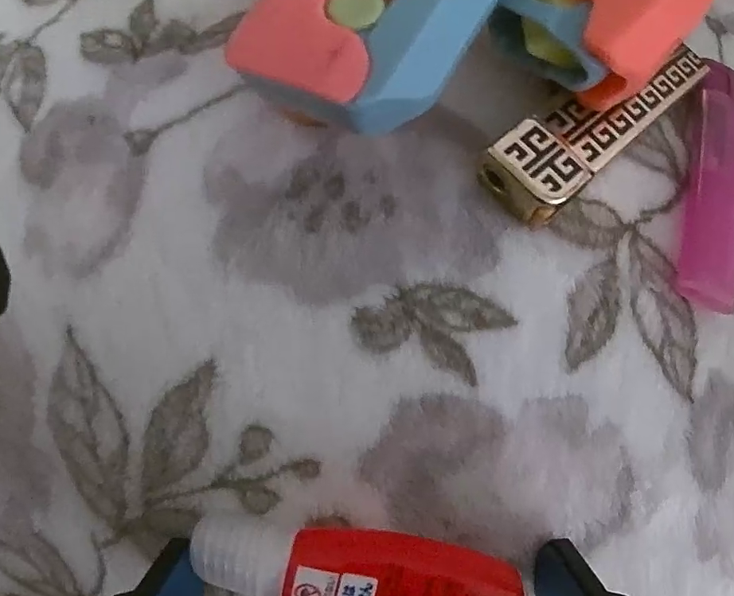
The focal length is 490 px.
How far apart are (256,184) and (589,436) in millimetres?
104

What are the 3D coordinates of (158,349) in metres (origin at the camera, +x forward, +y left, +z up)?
(0.116, 0.053, -0.011)

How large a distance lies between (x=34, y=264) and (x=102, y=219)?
0.087 ft

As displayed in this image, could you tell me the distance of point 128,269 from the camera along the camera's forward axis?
12.0 cm

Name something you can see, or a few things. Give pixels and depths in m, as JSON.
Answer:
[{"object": "blanket", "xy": [277, 296], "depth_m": 0.117}, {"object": "engraved bar", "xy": [595, 137], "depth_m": 0.104}, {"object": "glue bottle", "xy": [380, 590], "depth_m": 0.086}, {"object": "lighter", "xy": [714, 192], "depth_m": 0.107}]

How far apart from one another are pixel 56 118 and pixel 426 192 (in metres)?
0.119

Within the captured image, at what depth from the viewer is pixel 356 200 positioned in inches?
4.69

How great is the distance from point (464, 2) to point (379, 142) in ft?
0.151

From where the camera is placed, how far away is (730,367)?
109mm

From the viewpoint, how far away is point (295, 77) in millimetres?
82

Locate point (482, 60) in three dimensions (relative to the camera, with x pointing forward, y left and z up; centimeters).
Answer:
(12.5, -3.2, 6.9)

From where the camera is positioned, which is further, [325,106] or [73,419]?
[73,419]

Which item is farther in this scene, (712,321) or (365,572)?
(712,321)

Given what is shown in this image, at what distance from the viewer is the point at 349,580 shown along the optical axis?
8.7cm

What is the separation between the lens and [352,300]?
116mm

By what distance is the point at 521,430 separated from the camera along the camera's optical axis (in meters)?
0.109

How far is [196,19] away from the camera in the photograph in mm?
132
